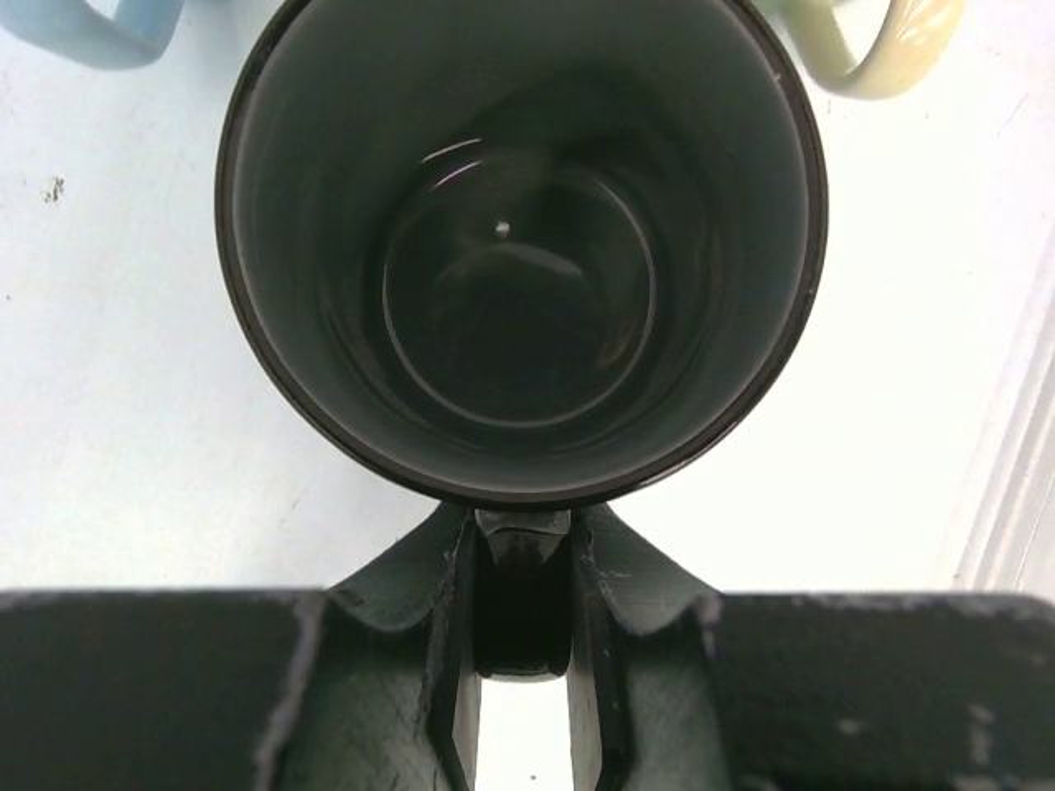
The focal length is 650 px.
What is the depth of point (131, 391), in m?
0.20
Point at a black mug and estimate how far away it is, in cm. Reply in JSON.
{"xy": [521, 231], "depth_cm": 14.3}
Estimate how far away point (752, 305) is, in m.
0.11
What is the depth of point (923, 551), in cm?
21.9
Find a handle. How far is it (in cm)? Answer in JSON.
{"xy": [917, 28], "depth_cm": 13.2}
